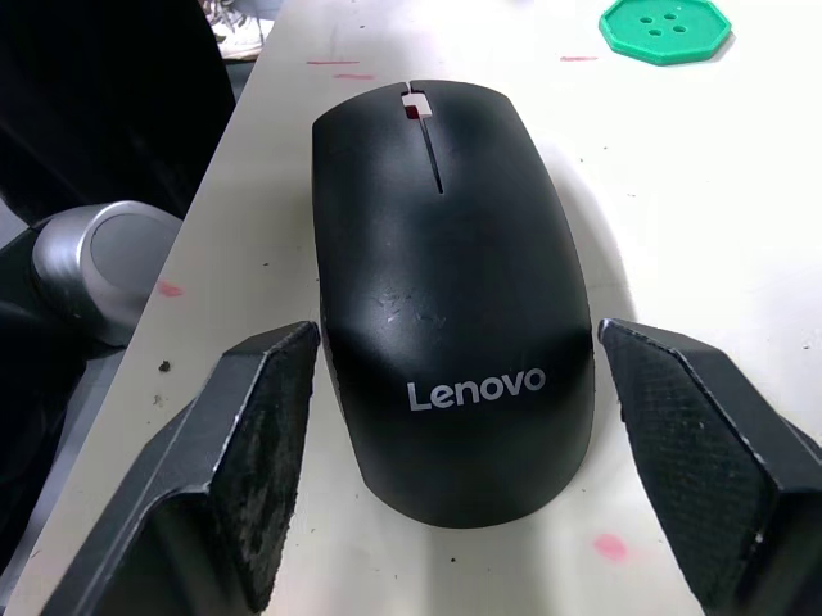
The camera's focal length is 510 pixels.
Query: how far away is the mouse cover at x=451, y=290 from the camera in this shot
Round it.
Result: 10 cm
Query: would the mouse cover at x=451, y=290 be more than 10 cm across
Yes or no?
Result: no
